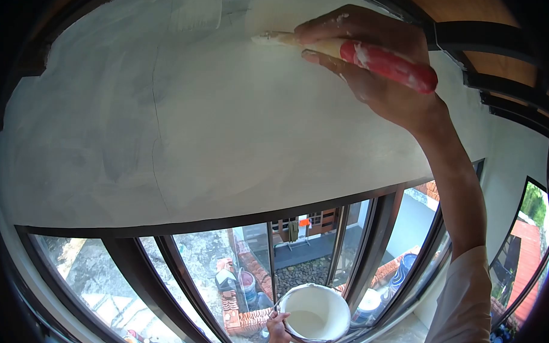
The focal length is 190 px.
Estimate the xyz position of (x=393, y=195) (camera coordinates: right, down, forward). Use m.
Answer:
(0.331, 0.066, 0.440)

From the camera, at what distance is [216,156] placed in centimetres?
24.0

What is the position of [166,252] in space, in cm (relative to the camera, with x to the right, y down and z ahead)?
(-29.7, 22.0, 41.1)

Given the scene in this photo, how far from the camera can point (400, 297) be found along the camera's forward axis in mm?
1052

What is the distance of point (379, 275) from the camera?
235.4 cm

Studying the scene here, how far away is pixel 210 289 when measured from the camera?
239.5 cm

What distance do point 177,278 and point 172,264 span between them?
2.58 inches

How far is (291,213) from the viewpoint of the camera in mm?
362

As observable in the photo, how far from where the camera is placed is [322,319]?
1.701ft

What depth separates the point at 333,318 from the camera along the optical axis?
48.2 centimetres

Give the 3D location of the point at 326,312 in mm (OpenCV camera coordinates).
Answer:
(191, 520, 519)

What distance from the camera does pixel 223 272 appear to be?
2292 mm

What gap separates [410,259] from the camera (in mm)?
1507

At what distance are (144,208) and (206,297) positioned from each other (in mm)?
2892

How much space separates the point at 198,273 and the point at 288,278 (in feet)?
15.571
